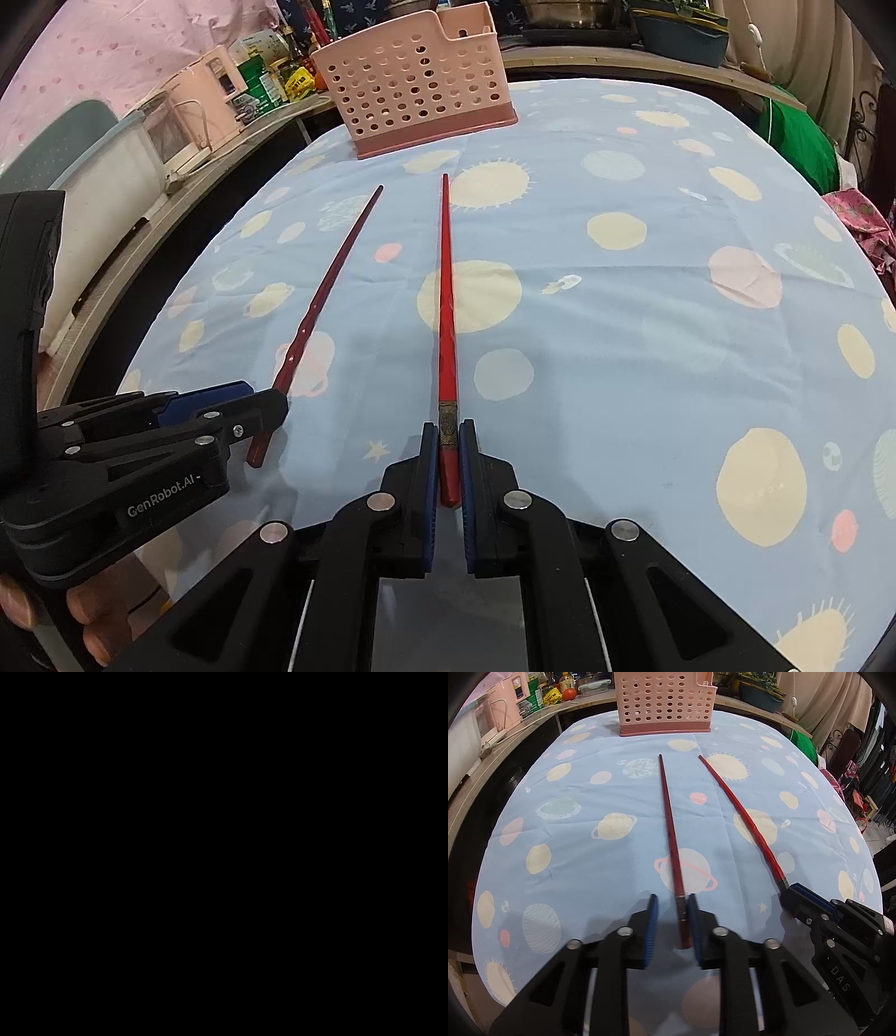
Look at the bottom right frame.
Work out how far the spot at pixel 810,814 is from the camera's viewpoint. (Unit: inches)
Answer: 7 inches.
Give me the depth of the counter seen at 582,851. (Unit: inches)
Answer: 6 inches.
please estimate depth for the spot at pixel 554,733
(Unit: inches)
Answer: 16 inches.
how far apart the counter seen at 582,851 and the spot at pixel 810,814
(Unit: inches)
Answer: 11 inches.
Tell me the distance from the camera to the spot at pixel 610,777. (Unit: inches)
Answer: 8 inches.
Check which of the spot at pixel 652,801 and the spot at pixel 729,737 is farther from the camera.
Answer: The spot at pixel 729,737.
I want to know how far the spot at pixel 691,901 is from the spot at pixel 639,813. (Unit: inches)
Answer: 4 inches.
